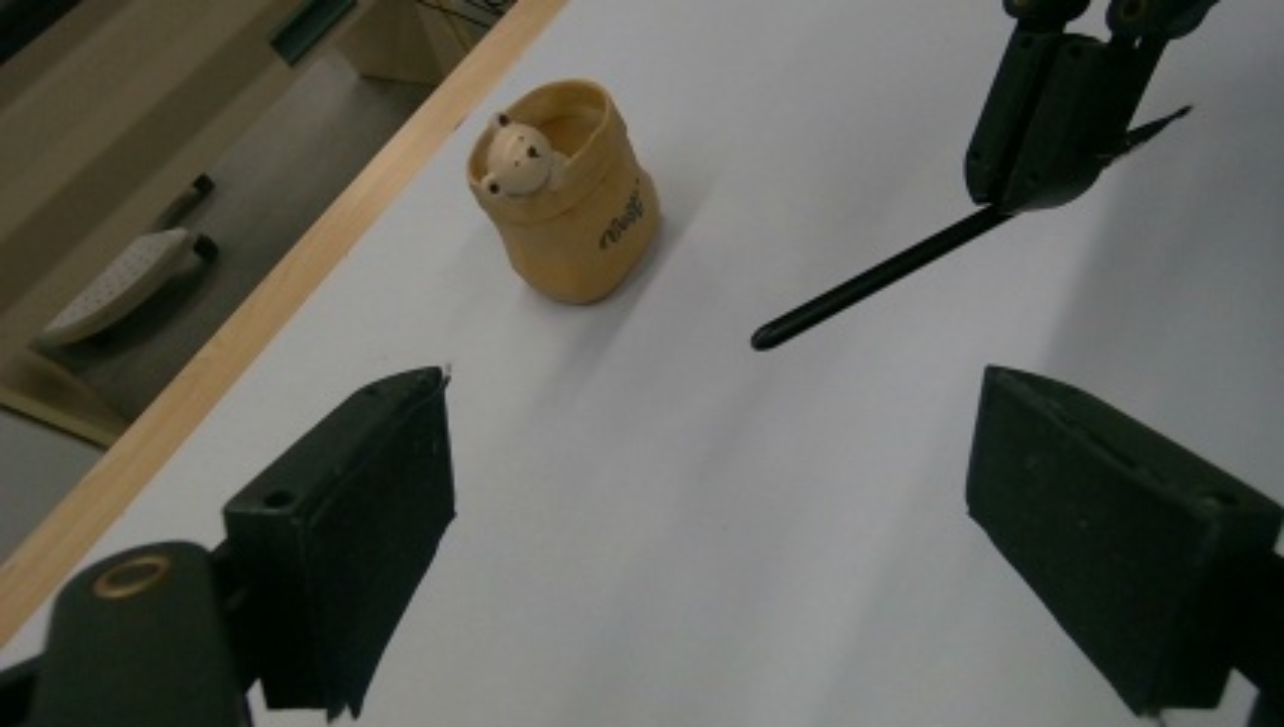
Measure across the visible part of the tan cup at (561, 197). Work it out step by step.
Physical span ≈ 7.2 cm
Edges: (500, 230), (634, 159)
Span in the image = √((634 − 500)² + (230 − 159)²) = 152 px
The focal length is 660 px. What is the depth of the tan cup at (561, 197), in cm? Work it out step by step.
Depth = focal length × physical span / span in the image = 660 × 7.2 / 152 = 31.3 cm
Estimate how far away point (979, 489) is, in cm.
9.6
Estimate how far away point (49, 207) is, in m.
1.128
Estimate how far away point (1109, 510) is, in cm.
7.1
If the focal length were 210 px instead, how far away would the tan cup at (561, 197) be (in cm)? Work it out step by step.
Depth = focal length × physical span / span in the image = 210 × 7.2 / 152 = 9.9 cm
